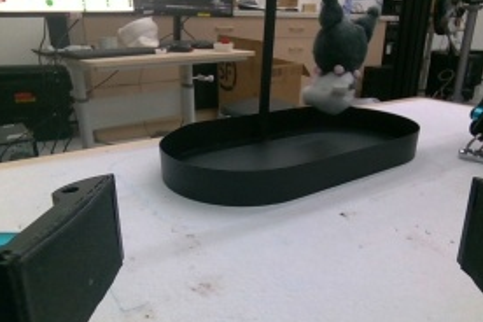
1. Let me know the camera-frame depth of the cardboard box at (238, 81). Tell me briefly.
243.6 cm from the camera.
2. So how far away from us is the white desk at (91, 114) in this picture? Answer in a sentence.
I'd estimate 179.4 cm.
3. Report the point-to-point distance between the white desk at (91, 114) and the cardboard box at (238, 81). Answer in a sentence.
I get 98.1 cm.
